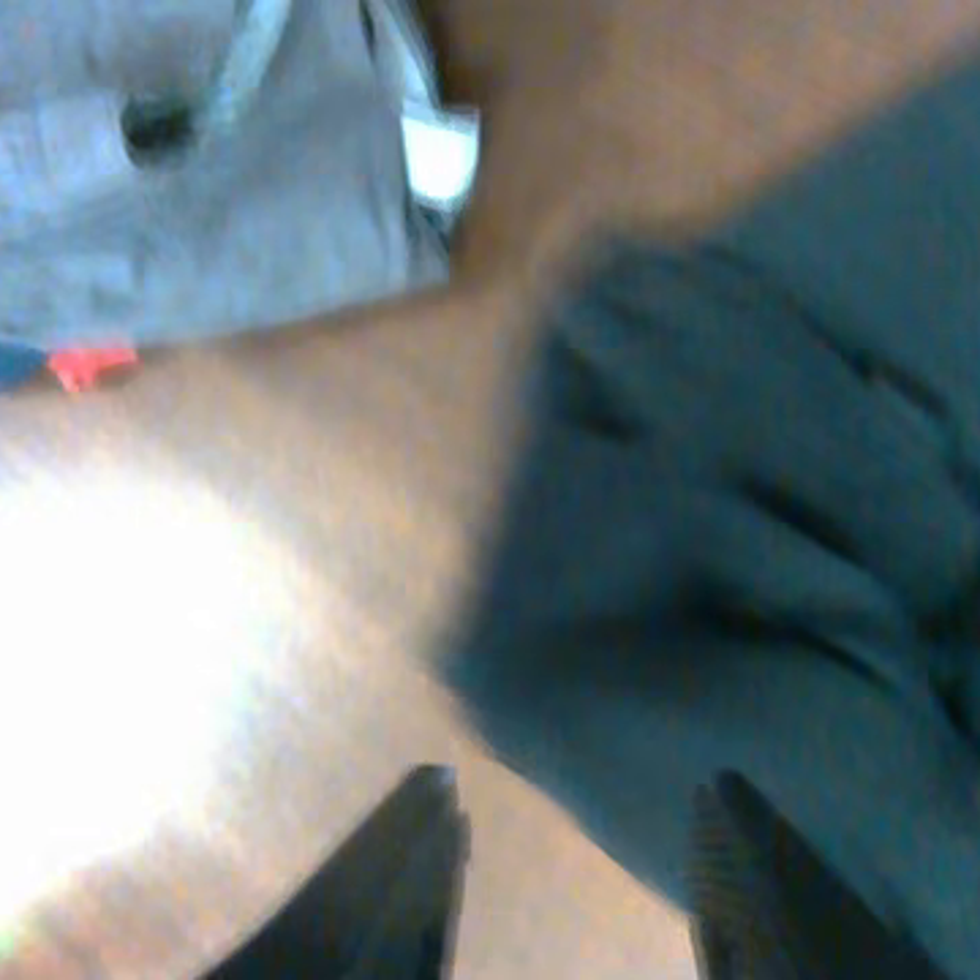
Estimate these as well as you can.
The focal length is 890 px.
- Say whether the arm needs to shift left or right to align with the dark fabric near (951, 420).
- Right
- How far ahead of the fingertips is the dark fabric near (951, 420), measured along the gripper's pointing direction, in centimetres? A rough figure will do.
- 22cm
